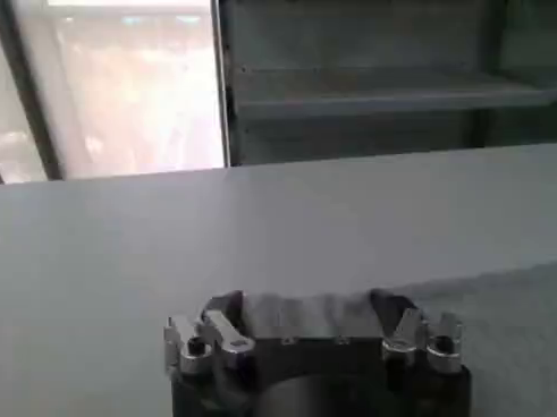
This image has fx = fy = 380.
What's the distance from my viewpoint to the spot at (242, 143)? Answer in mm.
Somewhere near 1329 millimeters.

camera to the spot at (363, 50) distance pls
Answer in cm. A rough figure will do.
Roughly 126 centimeters.

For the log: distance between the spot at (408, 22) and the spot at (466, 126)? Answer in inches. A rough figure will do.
Around 18 inches.

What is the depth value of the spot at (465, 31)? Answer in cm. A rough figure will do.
I'd say 128 centimeters.

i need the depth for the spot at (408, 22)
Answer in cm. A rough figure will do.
Depth: 123 centimeters.

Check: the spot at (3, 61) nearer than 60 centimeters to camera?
No

